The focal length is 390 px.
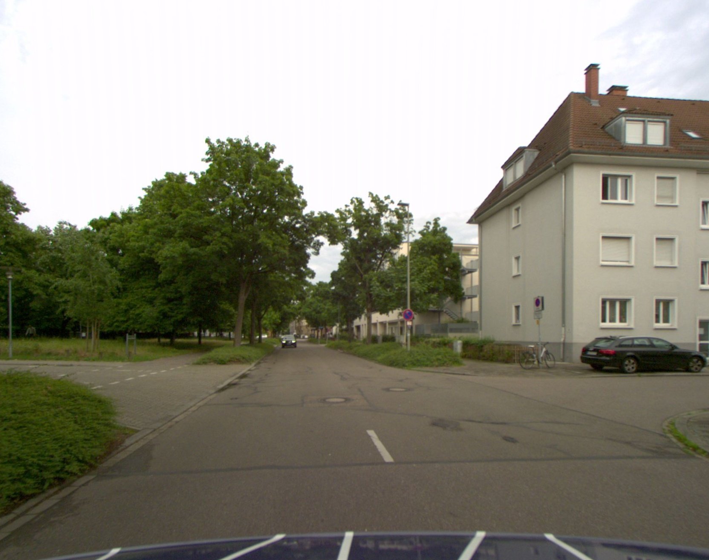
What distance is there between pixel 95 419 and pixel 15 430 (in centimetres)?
112

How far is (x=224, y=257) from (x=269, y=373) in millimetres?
11772

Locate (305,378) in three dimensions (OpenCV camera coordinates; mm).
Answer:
(-1842, 3729, 14277)

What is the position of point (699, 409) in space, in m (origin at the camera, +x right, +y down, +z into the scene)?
(7.98, 3.02, 8.75)

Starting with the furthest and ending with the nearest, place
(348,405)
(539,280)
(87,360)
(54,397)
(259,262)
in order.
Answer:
(259,262)
(539,280)
(87,360)
(348,405)
(54,397)

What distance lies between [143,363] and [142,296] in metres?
11.9

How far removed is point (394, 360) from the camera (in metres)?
19.5

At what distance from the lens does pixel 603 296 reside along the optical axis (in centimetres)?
1932

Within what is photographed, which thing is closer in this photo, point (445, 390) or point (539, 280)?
point (445, 390)

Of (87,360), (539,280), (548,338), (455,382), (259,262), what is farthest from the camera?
(259,262)

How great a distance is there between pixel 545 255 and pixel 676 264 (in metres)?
6.06

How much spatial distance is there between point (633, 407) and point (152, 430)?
10367mm

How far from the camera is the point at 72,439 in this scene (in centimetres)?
428

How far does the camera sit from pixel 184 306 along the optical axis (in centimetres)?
2969

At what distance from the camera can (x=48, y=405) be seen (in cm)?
470

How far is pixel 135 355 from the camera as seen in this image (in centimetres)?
2191

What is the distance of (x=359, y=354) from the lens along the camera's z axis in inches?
1195

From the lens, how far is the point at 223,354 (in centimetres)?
2096

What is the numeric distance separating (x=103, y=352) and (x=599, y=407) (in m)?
22.2

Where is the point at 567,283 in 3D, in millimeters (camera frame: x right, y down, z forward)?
(10666, 275, 19851)

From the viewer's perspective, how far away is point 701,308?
2003 cm

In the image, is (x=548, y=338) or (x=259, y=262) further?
(x=259, y=262)
